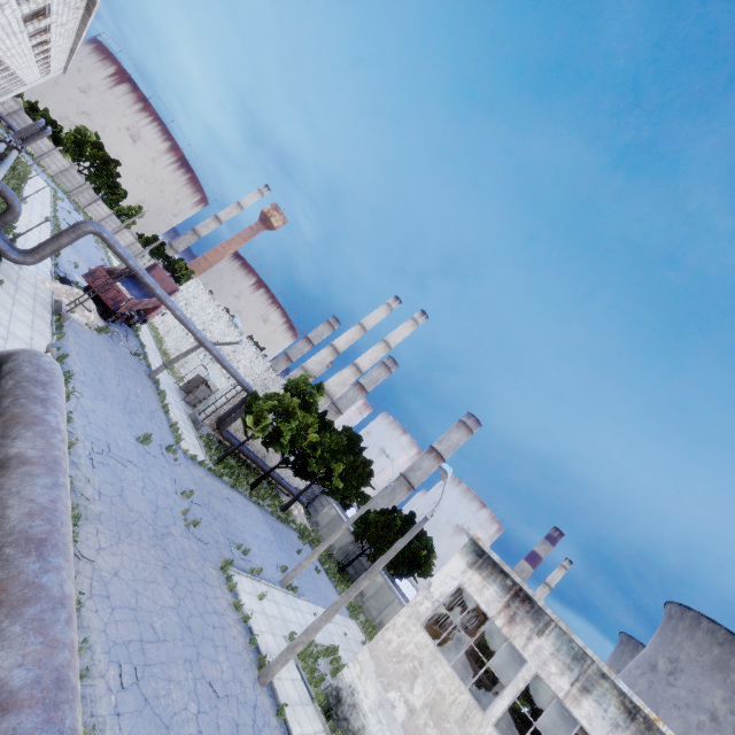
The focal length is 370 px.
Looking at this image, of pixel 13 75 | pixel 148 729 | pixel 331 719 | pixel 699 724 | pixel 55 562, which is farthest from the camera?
pixel 699 724

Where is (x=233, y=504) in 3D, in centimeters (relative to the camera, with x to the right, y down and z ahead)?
(-904, 928, 2484)

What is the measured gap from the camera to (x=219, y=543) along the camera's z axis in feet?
61.7

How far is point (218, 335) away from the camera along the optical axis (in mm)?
39781

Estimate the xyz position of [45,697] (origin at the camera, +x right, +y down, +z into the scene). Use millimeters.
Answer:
(-1678, 1720, 1914)

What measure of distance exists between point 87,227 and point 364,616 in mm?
37134

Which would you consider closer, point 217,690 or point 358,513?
point 217,690

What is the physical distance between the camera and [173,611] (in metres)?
12.2

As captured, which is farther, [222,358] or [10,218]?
[222,358]

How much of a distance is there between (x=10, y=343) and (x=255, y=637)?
15.7 m

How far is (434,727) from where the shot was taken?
1454cm

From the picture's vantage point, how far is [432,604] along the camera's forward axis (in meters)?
17.2

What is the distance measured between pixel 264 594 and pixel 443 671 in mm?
8883

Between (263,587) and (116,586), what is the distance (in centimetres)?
1041

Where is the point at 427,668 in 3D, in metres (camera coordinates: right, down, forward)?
(2.58, 12.91, 15.74)

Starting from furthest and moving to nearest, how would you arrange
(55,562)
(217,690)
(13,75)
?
(13,75) > (217,690) > (55,562)

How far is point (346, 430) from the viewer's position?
37.3 meters

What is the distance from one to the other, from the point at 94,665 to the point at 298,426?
22286mm

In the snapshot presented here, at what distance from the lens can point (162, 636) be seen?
11.0m

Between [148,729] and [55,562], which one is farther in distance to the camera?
[148,729]

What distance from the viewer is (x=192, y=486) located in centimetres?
2098

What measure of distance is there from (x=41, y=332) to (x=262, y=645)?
1815cm

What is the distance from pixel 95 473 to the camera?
1391 centimetres
